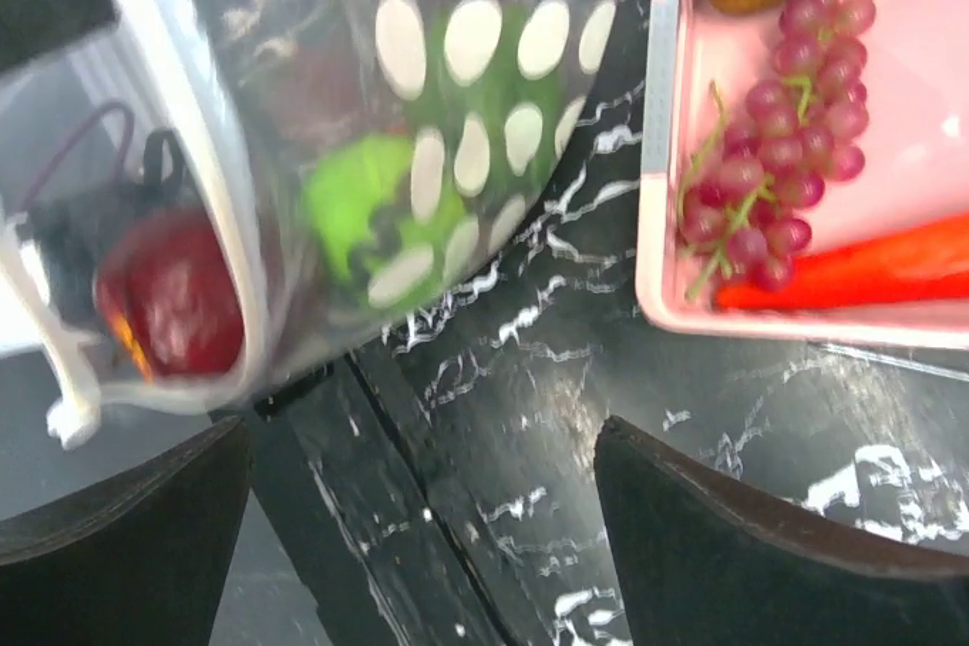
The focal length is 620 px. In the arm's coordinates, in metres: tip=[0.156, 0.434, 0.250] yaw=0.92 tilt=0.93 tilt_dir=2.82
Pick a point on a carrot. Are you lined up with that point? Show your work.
Carrot: pixel (958, 256)
Spot straight below the gripper: (575, 377)
Gap right in the picture ≈ 0.167 m
Gap up in the picture ≈ 0.056 m
Picture right, in the arm's axes = (cos(yaw), sin(yaw)) = (cos(0.92), sin(0.92)) = (0.606, 0.796)
Picture up, in the arm's axes = (-sin(yaw), cos(yaw)) = (-0.796, 0.606)
Move = gap right × picture right + gap up × picture up = 0.167 × (0.606, 0.796) + 0.056 × (-0.796, 0.606) = (0.057, 0.167) m
Target = tip + move = (0.156, 0.434) + (0.057, 0.167) = (0.213, 0.601) m
Length of the move = √(0.057² + 0.167²) = 0.176 m
Lined up (within 0.02 m)? 0.176 ≥ 0.02, so no
